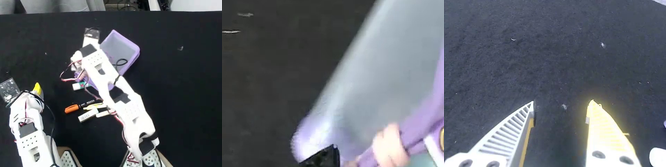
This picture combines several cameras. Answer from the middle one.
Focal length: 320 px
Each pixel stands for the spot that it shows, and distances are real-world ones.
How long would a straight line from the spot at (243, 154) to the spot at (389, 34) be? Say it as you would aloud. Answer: four inches
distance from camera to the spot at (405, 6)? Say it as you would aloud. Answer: five inches
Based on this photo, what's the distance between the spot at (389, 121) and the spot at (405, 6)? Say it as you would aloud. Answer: two inches
